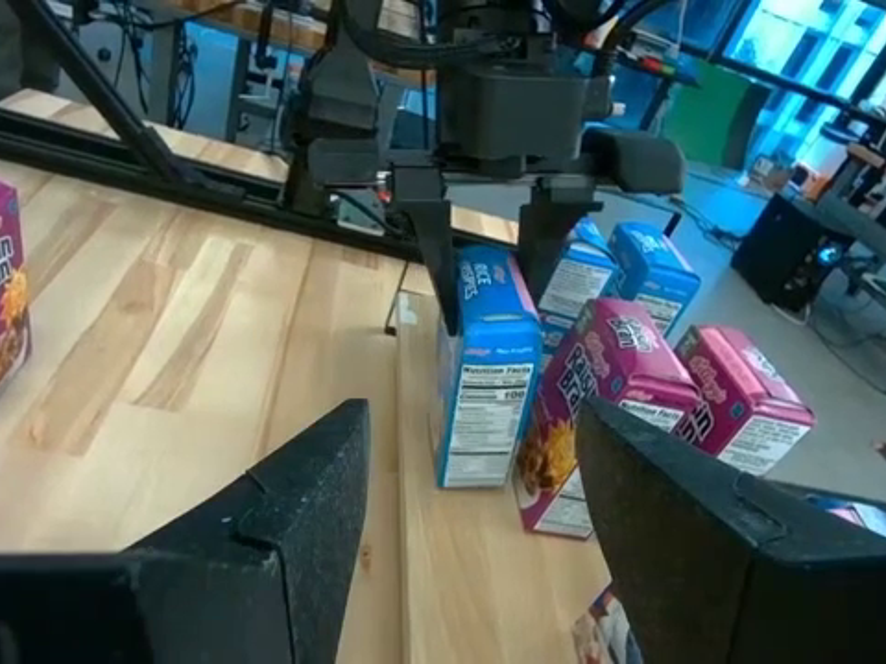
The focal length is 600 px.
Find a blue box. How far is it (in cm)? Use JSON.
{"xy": [490, 358], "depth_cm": 28.9}
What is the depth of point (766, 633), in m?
0.057
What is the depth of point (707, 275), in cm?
319.4
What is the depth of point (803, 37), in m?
4.004
